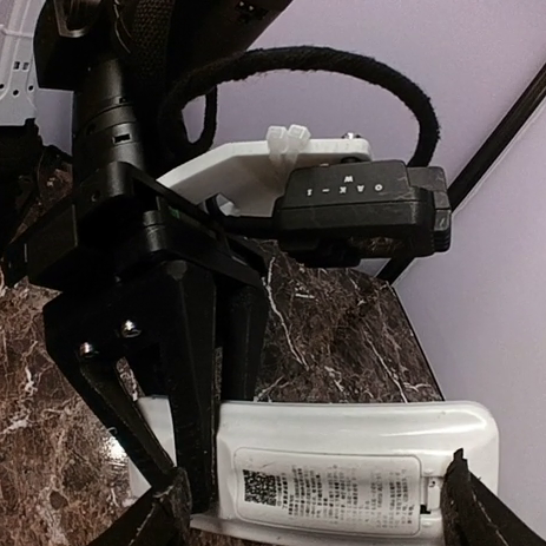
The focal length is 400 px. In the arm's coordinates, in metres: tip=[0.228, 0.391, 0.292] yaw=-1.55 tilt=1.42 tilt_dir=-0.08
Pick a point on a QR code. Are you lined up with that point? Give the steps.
QR code: pixel (263, 488)
Spot straight below the gripper: (270, 517)
Gap right in the image ≈ -0.004 m
Gap up in the image ≈ 0.008 m
Image right, in the arm's axes = (cos(yaw), sin(yaw)) = (cos(-1.55), sin(-1.55)) = (0.021, -1.000)
Image up, in the arm's axes = (-sin(yaw), cos(yaw)) = (1.000, 0.021)
Move = gap right × image right + gap up × image up = -0.004 × (0.021, -1.000) + 0.008 × (1.000, 0.021) = (0.008, 0.004) m
New position = tip + move = (0.228, 0.391) + (0.008, 0.004) = (0.236, 0.395) m
Distance to move = √(0.008² + 0.004²) = 0.009 m
Lined up (within 0.02 m)? 0.009 < 0.02, so yes
